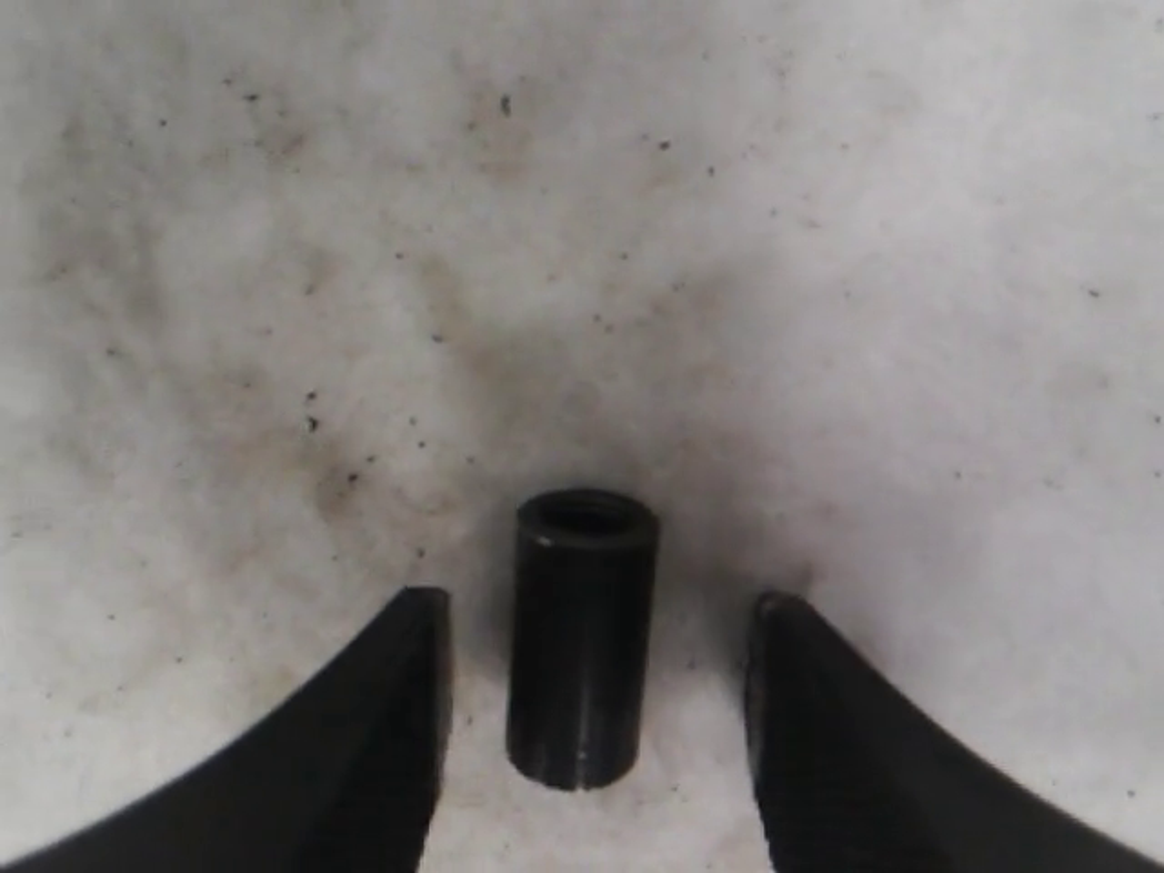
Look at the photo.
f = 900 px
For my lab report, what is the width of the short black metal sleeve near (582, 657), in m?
Approx. 0.017 meters

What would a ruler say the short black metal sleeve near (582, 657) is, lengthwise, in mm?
Approx. 39 millimeters

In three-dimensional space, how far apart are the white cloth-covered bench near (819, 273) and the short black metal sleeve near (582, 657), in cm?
Approx. 5.6 centimeters

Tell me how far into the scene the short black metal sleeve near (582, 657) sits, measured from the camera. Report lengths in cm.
Approx. 11.1 centimeters

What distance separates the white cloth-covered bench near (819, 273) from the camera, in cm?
Approx. 11.1 centimeters

